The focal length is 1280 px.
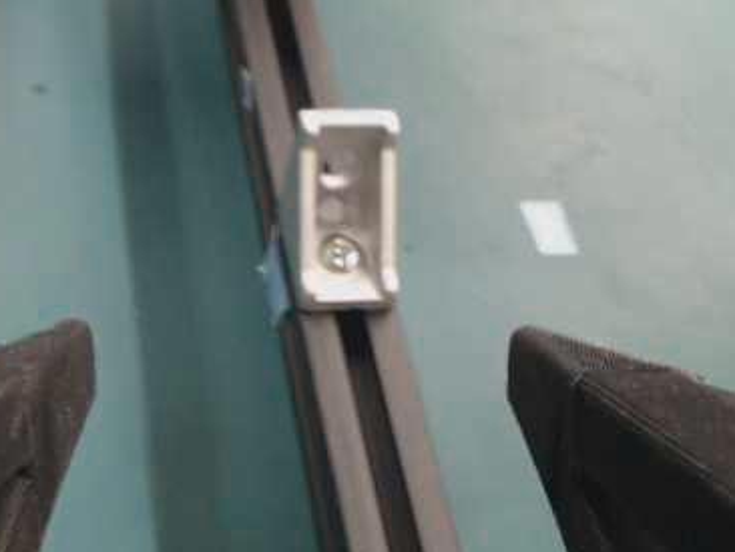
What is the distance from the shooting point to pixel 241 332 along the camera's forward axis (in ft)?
0.935

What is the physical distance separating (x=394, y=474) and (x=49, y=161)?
13.1 centimetres

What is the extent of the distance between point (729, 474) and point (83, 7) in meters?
0.279

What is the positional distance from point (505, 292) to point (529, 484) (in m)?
0.054

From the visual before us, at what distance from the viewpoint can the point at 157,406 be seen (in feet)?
0.878

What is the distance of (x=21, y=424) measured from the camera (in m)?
0.136

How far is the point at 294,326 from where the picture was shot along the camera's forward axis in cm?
25.0

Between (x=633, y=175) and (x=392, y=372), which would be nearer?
(x=392, y=372)

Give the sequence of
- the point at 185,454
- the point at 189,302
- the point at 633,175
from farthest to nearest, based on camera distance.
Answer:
the point at 633,175 → the point at 189,302 → the point at 185,454

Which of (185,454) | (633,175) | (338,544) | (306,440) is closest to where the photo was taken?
(338,544)

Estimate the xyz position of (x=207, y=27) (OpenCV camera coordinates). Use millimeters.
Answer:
(-44, -69, 354)

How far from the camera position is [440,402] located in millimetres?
283

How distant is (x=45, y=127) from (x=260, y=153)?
7.0cm

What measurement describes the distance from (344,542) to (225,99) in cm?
15.4

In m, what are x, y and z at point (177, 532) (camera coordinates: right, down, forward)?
(-0.037, 0.051, 0.249)

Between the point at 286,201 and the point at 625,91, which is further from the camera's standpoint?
the point at 625,91

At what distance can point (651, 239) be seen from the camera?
330mm

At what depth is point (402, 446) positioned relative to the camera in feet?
0.752

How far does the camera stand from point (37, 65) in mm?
331

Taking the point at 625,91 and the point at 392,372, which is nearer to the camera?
the point at 392,372

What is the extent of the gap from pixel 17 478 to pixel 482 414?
15.7 centimetres

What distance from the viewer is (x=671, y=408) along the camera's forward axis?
0.126m

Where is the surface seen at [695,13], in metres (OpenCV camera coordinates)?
(0.100, -0.081, 0.401)
